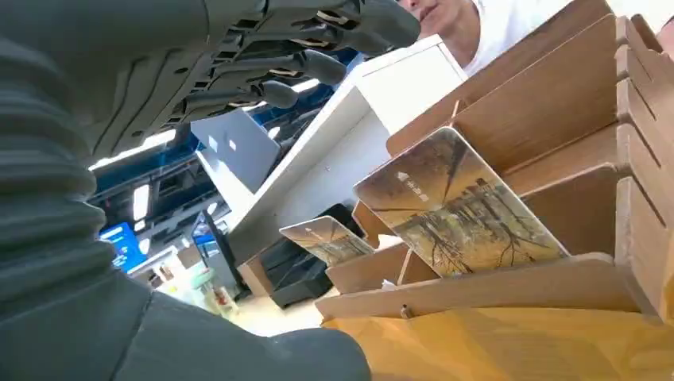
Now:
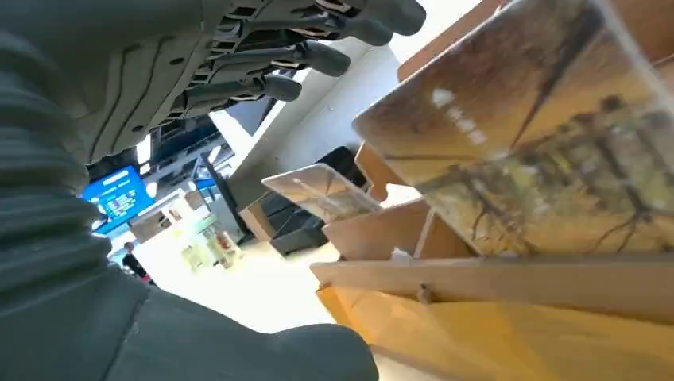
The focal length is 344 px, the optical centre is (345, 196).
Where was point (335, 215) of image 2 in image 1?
[337, 259]
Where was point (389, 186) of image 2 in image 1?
[380, 237]
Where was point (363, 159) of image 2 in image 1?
[358, 213]
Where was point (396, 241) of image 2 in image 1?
[384, 276]
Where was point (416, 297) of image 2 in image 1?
[399, 315]
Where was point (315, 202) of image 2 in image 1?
[321, 248]
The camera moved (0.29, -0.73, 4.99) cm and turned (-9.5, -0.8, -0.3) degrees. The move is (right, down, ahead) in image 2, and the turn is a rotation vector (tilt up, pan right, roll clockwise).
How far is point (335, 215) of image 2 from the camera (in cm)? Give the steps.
In image 1: (337, 259)
Lens distortion: small
Without the rotation = (337, 259) rotated by (9.5, 0.8, 0.3) degrees = (342, 201)
Disparity in y = 201 − 215 = -14 px
Pixels from centre = 201 − 196 = 5 px
Depth = (focal length × move down − pixels from centre × move ahead) / disparity = (344 × (-0.73) − 5 × 4.99) / (-14) = (-251.12 − 24.95) / (-14) = -276.07 / (-14) = 19.7 cm
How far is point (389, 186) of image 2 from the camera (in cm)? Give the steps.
In image 1: (380, 237)
Lens distortion: small
Without the rotation = (380, 237) rotated by (9.5, 0.8, 0.3) degrees = (385, 180)
Disparity in y = 180 − 186 = -6 px, too small to triangulate
Depth by eye ≈ 22.8 cm
